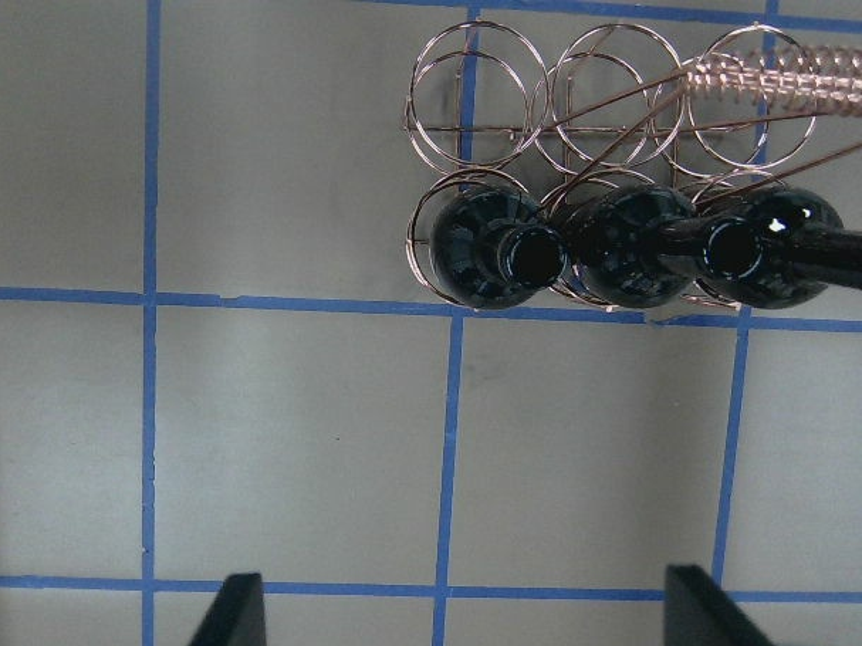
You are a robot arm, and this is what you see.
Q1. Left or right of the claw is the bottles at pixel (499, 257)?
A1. Right.

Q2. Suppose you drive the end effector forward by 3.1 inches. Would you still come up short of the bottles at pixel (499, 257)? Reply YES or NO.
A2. YES.

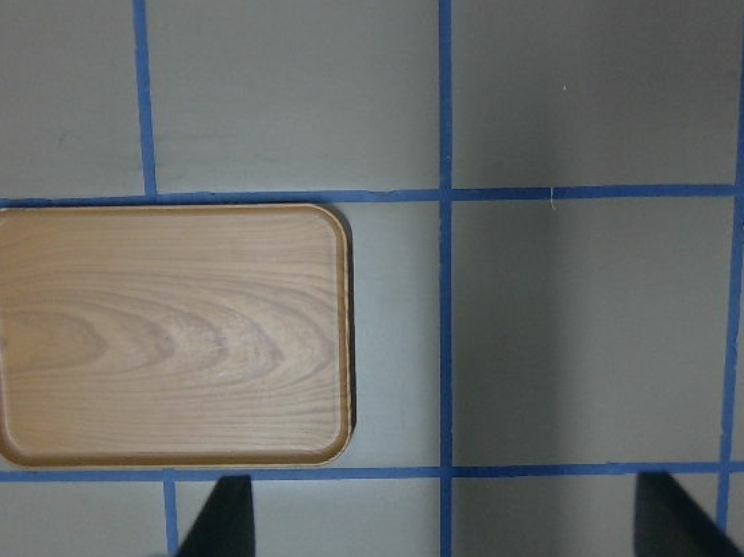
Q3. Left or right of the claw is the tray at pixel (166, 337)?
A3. Left.

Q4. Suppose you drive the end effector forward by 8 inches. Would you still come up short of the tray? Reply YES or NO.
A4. YES.

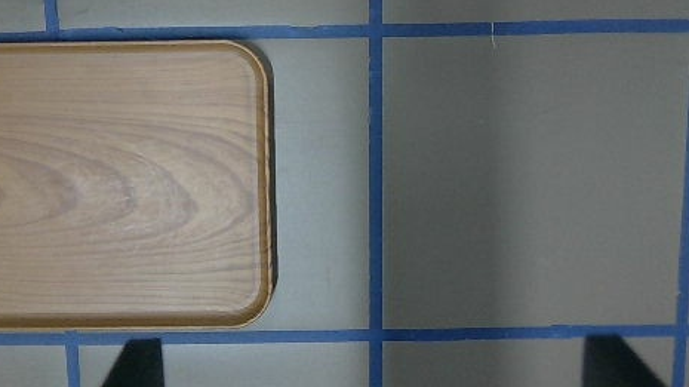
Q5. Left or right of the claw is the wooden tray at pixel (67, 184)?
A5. Left.

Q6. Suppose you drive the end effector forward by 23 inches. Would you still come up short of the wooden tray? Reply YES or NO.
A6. NO.

